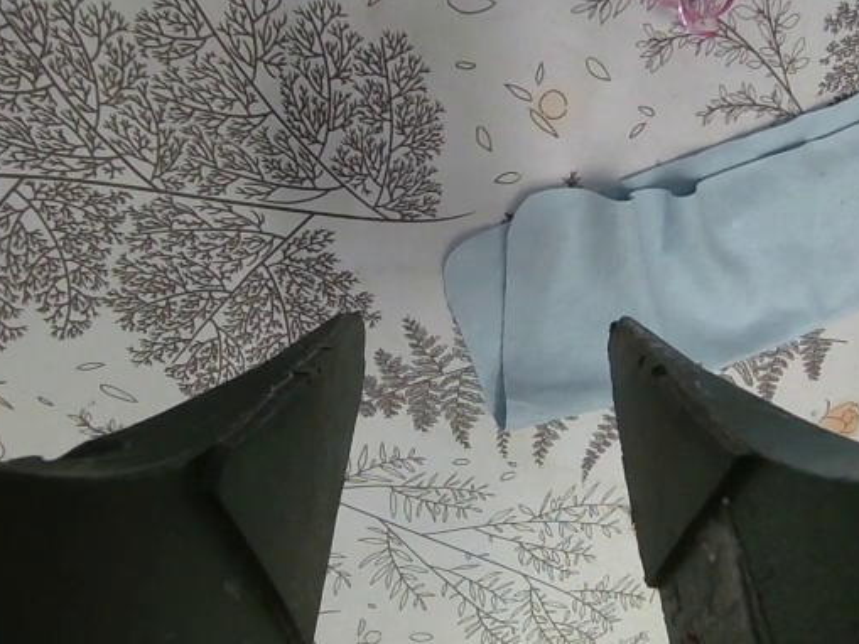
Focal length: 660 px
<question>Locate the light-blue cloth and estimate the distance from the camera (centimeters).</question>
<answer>(692, 265), 19.0 centimetres</answer>
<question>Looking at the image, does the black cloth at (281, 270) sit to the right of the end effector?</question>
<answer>This image doesn't seem to have a black cloth in it.</answer>
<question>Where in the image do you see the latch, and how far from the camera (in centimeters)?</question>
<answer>I'd need a view that shows the latch, and this one doesn't.</answer>
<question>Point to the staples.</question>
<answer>I can't spot any staples.</answer>
